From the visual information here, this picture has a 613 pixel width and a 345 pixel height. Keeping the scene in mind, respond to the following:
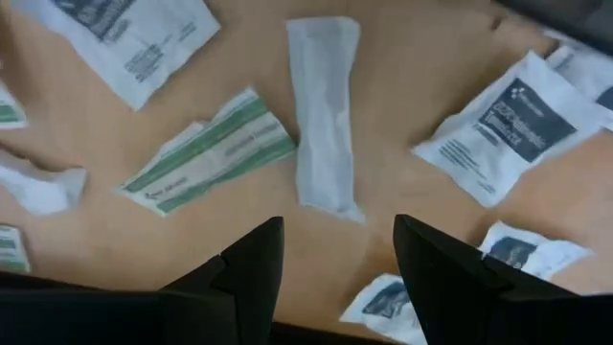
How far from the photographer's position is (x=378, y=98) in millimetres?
125

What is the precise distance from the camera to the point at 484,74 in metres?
0.12

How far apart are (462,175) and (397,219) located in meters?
0.05

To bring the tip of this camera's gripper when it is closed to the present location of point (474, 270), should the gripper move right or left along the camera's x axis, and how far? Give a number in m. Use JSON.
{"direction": "right", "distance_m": 0.025}

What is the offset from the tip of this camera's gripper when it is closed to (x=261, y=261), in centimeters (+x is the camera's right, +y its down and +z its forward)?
(-2.2, 0.2, -3.5)

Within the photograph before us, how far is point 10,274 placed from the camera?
0.19 m

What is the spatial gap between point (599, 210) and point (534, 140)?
57 mm

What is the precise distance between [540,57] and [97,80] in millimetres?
176

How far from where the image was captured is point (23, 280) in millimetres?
193

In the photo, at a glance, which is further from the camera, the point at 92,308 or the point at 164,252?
the point at 164,252

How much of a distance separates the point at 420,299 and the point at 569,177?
0.346 feet

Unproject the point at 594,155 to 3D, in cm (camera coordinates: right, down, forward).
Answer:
(12.3, -0.8, 13.1)

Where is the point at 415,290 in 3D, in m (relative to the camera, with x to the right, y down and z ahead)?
(0.031, 0.034, 0.089)

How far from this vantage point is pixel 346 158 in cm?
13.9

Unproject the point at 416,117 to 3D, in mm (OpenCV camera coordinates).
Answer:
(45, -24, 128)

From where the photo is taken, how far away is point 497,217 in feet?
0.49

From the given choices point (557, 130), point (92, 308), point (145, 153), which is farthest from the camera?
point (145, 153)

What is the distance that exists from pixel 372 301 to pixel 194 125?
13.6cm

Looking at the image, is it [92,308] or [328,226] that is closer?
[92,308]

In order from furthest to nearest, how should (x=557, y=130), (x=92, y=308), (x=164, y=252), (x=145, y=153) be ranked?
(x=164, y=252), (x=145, y=153), (x=557, y=130), (x=92, y=308)

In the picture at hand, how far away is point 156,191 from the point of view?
0.15 meters

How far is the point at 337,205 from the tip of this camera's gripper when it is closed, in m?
0.04

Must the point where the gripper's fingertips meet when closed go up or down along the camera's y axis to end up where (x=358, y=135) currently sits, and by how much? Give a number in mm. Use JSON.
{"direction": "up", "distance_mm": 35}

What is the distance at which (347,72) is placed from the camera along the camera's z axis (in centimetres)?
12.1

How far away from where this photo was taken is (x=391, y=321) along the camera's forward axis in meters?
0.19

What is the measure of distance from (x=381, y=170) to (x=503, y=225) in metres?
0.07
